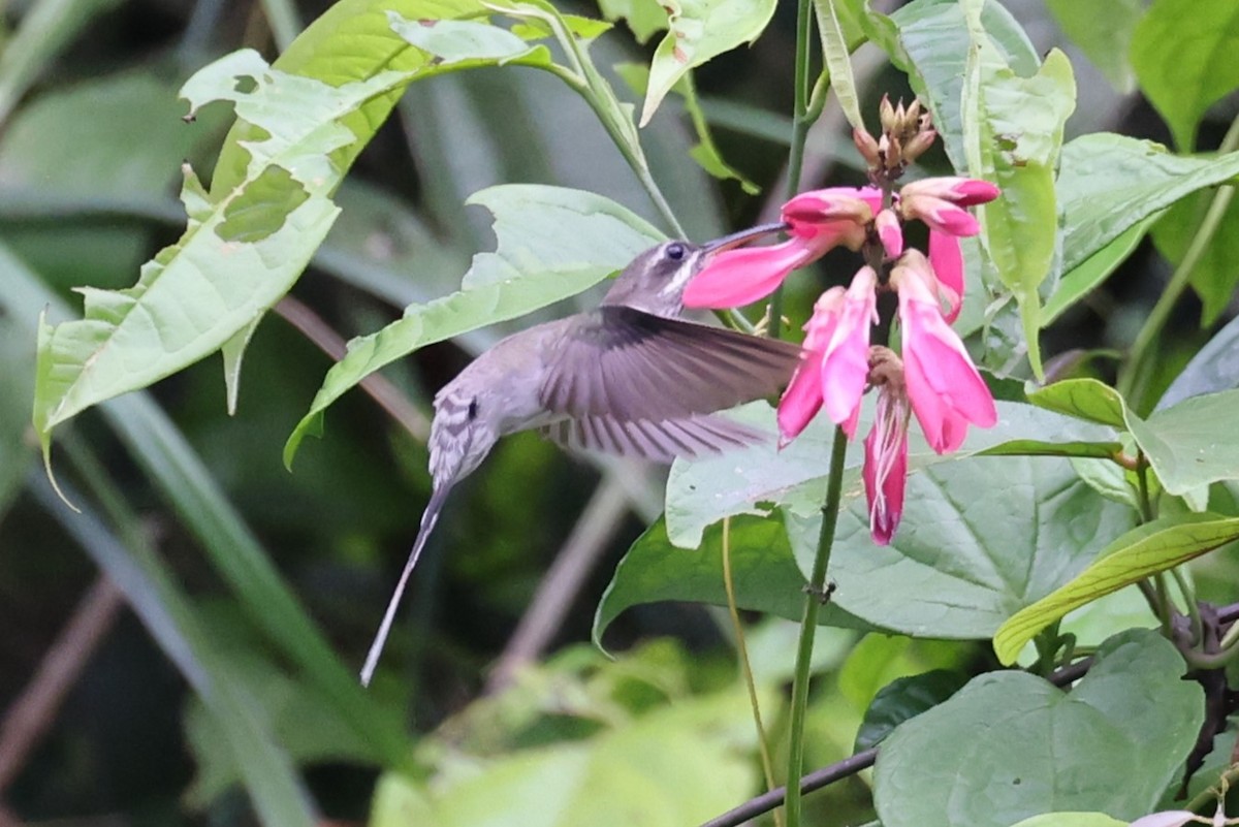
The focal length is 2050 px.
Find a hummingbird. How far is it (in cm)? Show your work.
Location: (606, 384)
Opposite edges: (360, 673), (781, 228)
Apparent size = sqrt((781 - 360)^2 + (673 - 228)^2) = 613 px
True size: about 15.5 cm
Depth = focal length * true size / apparent size = 2050 * 15.5 / 613 = 51.8 cm
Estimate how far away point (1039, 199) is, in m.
0.374
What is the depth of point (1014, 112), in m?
0.378
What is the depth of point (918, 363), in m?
0.385
